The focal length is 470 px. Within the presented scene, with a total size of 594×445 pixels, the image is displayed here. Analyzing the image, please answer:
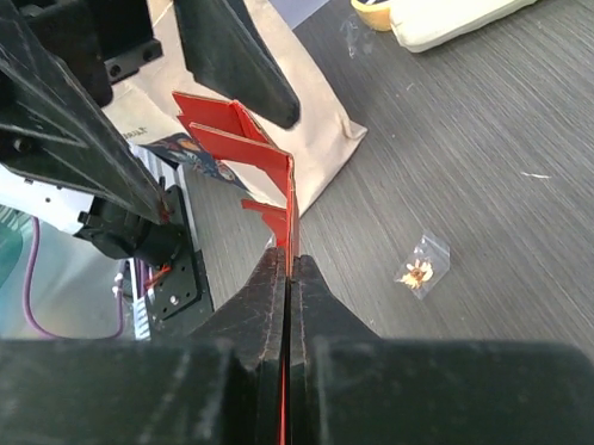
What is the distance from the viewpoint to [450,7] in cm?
48.2

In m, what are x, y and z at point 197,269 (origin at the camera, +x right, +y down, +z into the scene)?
(-0.129, 0.060, 0.608)

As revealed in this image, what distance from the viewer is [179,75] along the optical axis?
1.349 feet

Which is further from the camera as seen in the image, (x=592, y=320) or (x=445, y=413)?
(x=592, y=320)

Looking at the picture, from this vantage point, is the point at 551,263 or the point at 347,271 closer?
the point at 551,263

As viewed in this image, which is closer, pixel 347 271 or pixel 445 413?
pixel 445 413

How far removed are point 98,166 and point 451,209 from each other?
360mm

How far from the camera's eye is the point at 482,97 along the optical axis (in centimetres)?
48.2

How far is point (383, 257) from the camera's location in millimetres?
474

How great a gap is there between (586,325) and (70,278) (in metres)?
0.71

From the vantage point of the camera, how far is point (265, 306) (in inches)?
3.81

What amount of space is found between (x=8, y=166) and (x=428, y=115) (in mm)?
427

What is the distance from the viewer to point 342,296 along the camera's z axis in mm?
481

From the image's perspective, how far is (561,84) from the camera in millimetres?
440

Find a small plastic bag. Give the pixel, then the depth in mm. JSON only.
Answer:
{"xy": [421, 267], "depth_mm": 446}

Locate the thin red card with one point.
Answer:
(260,152)

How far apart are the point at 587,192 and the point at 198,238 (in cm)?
45.2

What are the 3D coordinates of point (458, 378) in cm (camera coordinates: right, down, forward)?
(1.1, 1.1, 3.3)

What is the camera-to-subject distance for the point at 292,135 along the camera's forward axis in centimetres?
49.9
